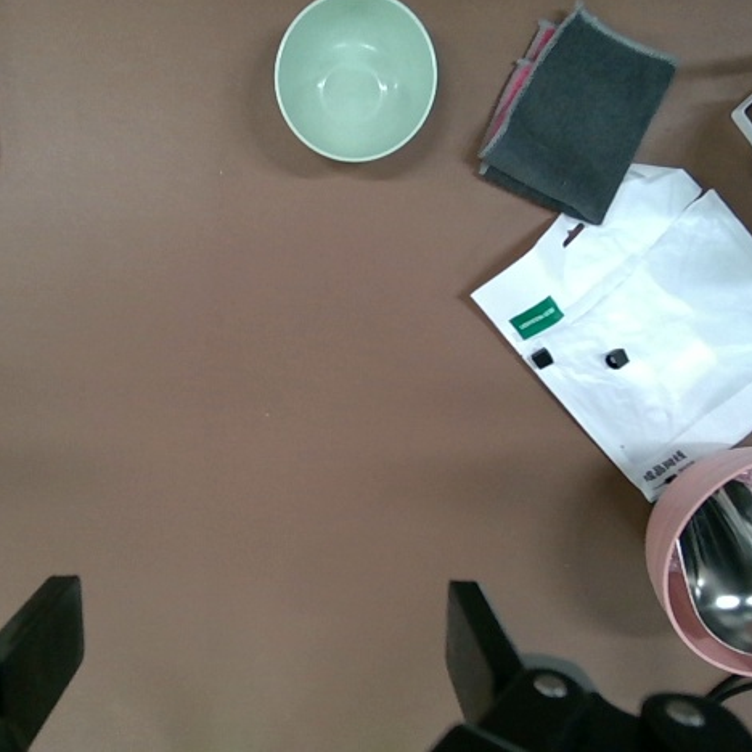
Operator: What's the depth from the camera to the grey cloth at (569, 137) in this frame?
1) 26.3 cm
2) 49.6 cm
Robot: 2
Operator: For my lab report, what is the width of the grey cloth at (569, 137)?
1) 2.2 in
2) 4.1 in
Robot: 2
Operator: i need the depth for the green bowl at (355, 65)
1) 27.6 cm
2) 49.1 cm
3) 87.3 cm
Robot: 2
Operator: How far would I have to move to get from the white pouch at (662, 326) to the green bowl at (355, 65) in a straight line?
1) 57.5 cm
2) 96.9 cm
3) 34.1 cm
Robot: 3
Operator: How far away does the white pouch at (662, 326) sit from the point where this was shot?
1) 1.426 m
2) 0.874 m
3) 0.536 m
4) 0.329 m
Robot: 3
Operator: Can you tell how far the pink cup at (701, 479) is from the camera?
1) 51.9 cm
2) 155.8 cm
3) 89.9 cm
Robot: 1
